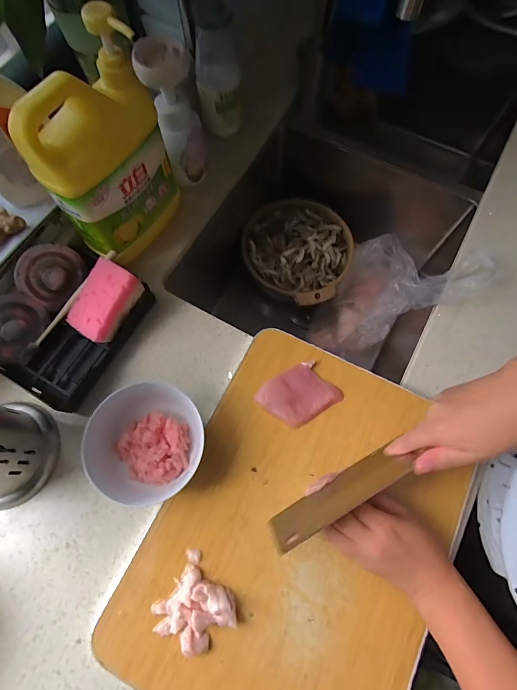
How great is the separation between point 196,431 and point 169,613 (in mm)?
180

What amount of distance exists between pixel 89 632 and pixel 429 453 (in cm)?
38.6

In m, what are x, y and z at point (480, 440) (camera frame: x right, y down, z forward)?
(0.190, 0.082, 0.312)

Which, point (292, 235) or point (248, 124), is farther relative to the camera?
point (292, 235)

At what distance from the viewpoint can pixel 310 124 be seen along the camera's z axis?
62.1 cm

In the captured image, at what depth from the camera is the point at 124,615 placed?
1.218 ft

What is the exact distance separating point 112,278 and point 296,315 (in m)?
0.41

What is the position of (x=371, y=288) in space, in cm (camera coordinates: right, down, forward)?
(19.9, -10.0, 64.3)

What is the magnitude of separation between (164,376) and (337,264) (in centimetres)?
40.0

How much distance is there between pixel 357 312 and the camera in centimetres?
63.2

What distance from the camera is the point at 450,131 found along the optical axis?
85.8 cm

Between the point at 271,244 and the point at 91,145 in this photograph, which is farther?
the point at 271,244

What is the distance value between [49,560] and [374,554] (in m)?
0.34

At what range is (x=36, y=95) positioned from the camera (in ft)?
1.05

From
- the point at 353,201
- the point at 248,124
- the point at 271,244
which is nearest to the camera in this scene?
the point at 248,124

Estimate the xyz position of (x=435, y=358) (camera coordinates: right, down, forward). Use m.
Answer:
(0.231, 0.018, 0.475)

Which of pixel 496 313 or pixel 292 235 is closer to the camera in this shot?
pixel 496 313

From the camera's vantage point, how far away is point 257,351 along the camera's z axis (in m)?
0.46

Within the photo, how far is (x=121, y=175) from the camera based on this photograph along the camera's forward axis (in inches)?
16.17

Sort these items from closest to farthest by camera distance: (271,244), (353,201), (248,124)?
(248,124)
(271,244)
(353,201)

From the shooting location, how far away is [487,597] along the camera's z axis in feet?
1.20

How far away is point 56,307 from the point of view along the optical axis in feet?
1.55

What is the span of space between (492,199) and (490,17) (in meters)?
0.39
